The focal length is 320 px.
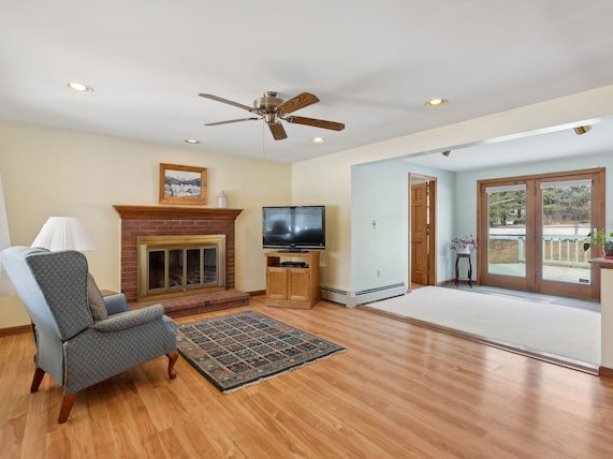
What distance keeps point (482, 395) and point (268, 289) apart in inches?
127

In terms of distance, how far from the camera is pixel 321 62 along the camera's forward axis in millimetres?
2234

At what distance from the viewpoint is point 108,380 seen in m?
2.66

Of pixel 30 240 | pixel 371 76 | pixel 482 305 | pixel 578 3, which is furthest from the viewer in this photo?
pixel 482 305

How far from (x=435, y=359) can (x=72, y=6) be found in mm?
3540

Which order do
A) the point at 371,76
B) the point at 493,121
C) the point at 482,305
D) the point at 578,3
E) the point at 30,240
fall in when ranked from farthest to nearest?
the point at 482,305, the point at 30,240, the point at 493,121, the point at 371,76, the point at 578,3

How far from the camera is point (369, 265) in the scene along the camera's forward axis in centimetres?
511

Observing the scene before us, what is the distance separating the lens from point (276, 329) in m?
3.73

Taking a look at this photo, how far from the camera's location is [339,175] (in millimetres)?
4995

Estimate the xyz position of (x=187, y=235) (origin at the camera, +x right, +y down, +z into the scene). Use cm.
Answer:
(-173, 9, 478)

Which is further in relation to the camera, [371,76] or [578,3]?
[371,76]

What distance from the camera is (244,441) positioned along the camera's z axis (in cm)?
186

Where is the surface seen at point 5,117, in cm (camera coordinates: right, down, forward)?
(-314, -118, 350)

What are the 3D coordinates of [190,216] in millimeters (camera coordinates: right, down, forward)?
(-1682, -195, 4766)

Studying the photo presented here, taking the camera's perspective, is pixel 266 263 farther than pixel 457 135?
Yes

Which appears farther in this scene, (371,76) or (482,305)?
(482,305)

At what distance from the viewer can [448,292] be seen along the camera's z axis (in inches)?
226

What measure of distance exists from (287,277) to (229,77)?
3003 mm

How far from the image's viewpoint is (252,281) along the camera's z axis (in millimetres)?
5473

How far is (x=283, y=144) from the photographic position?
4485 millimetres

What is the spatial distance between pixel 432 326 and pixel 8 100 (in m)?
4.86

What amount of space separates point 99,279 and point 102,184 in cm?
120

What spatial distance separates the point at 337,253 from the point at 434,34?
3.52 meters
